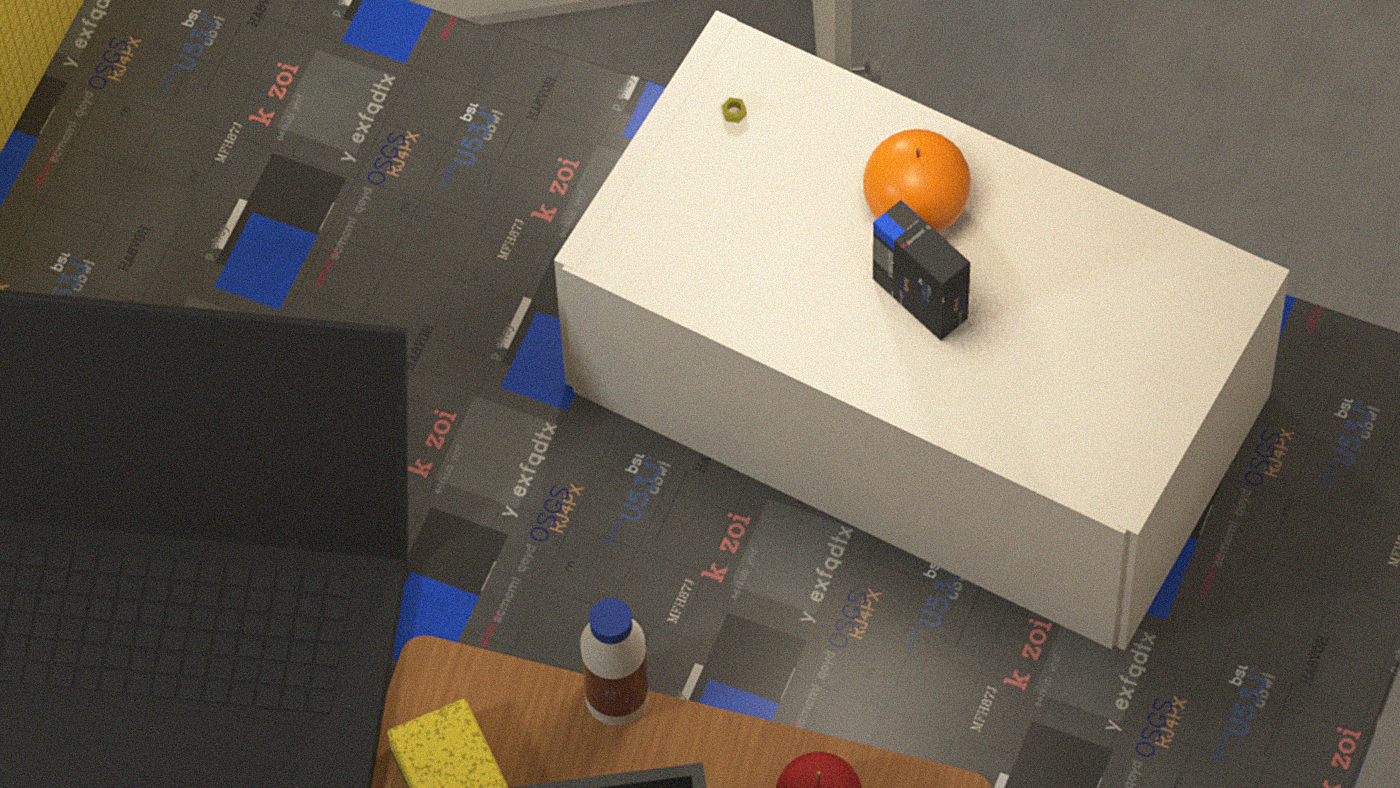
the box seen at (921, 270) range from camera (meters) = 3.61
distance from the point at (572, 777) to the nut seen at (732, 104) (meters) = 0.50
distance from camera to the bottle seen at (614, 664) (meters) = 3.65
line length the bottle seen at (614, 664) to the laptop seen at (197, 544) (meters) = 0.35
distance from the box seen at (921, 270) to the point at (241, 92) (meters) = 0.66
